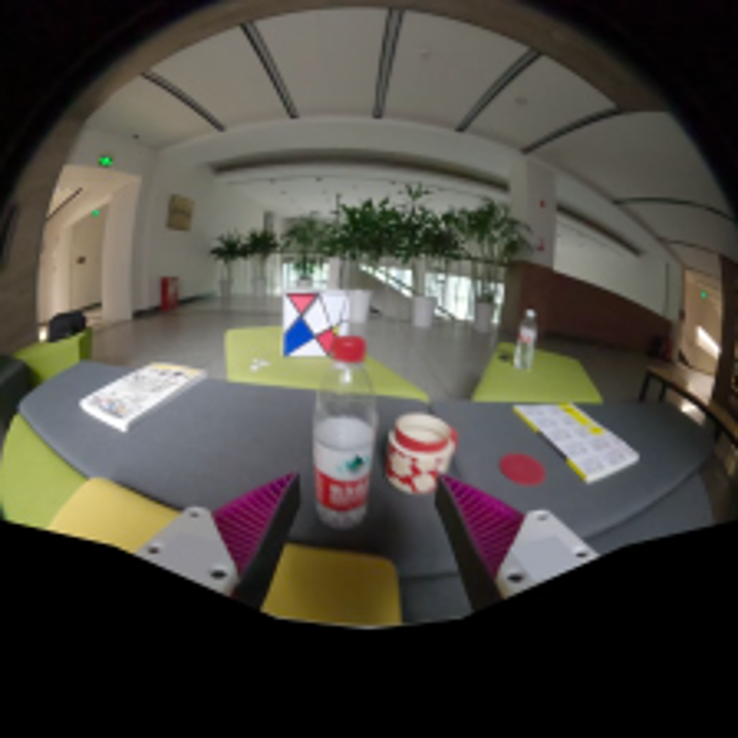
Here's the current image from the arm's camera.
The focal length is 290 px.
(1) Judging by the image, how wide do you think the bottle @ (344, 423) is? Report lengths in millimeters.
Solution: 59 mm
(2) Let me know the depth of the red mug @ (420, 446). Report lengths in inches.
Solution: 14.0 in
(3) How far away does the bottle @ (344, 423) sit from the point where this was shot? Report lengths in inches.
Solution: 10.5 in
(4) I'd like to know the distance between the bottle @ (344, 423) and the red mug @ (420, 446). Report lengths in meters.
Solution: 0.134 m
